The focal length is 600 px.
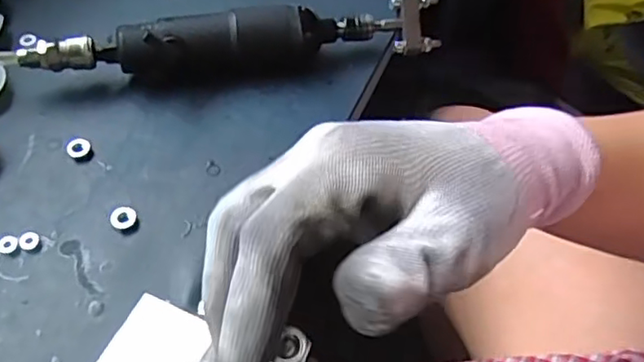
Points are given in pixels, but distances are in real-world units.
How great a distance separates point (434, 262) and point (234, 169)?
0.709ft

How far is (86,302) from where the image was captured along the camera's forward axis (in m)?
0.317

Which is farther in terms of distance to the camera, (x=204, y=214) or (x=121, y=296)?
(x=204, y=214)

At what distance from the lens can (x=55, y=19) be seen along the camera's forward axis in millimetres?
459

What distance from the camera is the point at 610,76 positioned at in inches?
42.40

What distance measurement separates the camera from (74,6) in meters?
0.473

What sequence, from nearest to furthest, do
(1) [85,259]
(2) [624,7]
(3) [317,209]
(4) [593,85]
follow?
(3) [317,209] → (1) [85,259] → (2) [624,7] → (4) [593,85]

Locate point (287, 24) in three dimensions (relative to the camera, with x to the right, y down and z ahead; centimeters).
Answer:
(-2.4, -10.7, 41.1)

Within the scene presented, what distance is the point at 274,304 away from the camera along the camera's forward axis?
17.9cm

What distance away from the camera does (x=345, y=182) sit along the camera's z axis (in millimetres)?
188

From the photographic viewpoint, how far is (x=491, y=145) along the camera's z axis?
8.65 inches

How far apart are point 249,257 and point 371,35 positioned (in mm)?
291

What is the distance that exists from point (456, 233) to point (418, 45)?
281 mm

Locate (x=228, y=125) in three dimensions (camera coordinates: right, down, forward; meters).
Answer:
(-0.062, -0.036, 0.396)

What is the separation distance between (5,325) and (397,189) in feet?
0.753

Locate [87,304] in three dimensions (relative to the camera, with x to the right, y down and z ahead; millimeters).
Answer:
(-126, 66, 316)

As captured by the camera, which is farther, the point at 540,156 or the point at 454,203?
the point at 540,156

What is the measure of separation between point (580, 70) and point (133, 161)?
3.817 ft

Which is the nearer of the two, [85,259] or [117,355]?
[117,355]

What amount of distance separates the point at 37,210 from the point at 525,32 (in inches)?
41.23

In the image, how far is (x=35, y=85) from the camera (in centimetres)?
40.7

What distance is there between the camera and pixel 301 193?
18.4 centimetres

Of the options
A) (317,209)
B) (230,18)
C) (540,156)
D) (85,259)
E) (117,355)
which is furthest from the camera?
(230,18)
